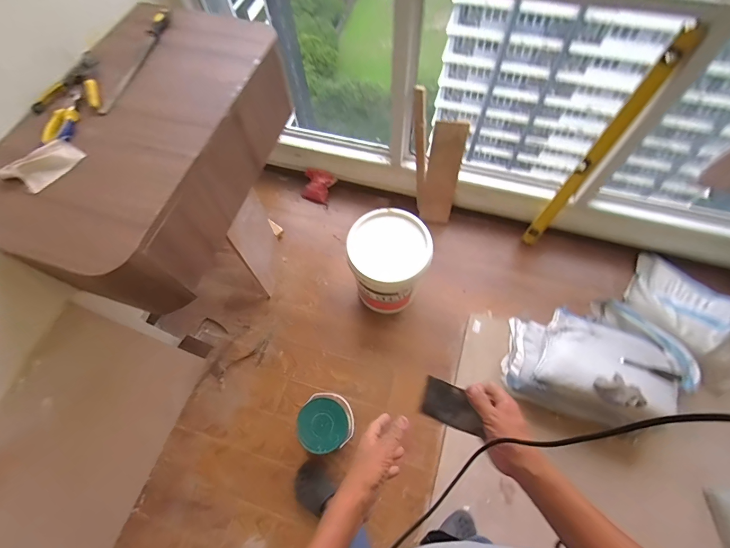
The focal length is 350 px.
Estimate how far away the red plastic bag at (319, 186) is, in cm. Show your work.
Edges: (323, 170), (314, 202)
Actual span across the view ≈ 16.8 cm
Span in pixels = sqrt((323 - 314)^2 + (202 - 170)^2) = 33 px
Distance = focal length * actual span / span in pixels = 350 * 16.8 / 33 = 178.2 cm
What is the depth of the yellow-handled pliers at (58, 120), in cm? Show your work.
Edges: (75, 89), (45, 143)
Actual span across the view ≈ 15.4 cm
Span in pixels = sqrt((75 - 45)^2 + (143 - 89)^2) = 62 px
Distance = focal length * actual span / span in pixels = 350 * 15.4 / 62 = 86.9 cm
